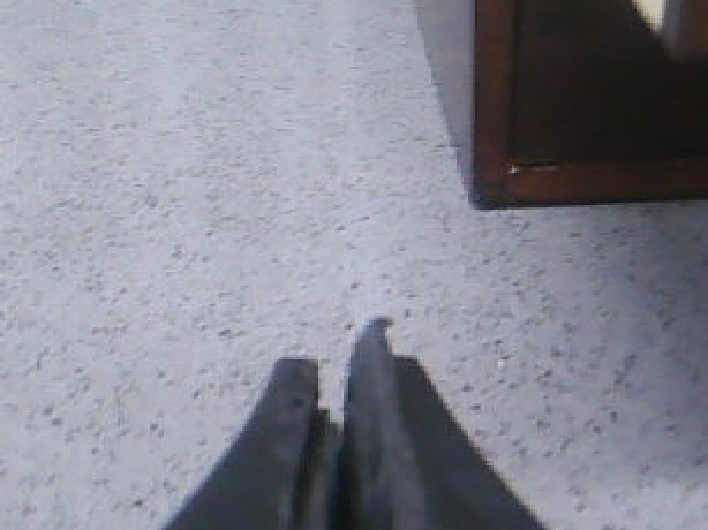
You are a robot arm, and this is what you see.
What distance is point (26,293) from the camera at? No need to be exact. I'd estimate 326 mm.
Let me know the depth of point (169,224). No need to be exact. It's 355 mm away.
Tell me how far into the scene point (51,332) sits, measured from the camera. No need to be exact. It's roughly 309 mm from the lens.
